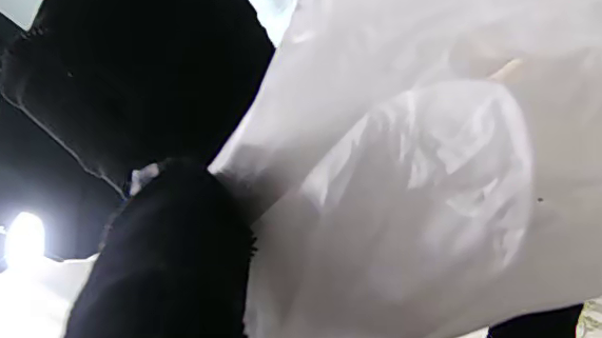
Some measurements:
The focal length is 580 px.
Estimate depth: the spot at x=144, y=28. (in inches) 7.9 inches or so.
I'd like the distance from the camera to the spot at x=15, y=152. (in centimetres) 371.0 centimetres, roughly.
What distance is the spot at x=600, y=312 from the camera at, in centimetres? The depth is 64.9 centimetres.
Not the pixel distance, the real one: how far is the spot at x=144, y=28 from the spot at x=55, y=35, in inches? About 1.2 inches.
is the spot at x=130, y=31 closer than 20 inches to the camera yep
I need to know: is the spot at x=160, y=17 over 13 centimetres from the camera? yep
